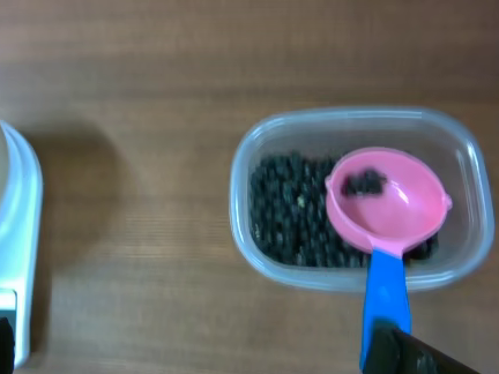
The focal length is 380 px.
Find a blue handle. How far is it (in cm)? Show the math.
Position in the image: (386, 298)
Edges: (364, 310), (409, 313)
Apparent span = sqrt((409 - 364)^2 + (313 - 310)^2) = 45 px
True span ≈ 2.4 cm
Distance = focal length * true span / apparent span = 380 * 2.4 / 45 = 20.3 cm
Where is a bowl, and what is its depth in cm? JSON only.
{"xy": [321, 133], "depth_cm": 26.8}
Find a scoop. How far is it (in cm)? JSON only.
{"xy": [388, 221], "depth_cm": 27.6}
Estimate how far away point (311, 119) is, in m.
0.257
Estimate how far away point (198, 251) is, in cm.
31.8
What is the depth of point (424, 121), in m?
0.246
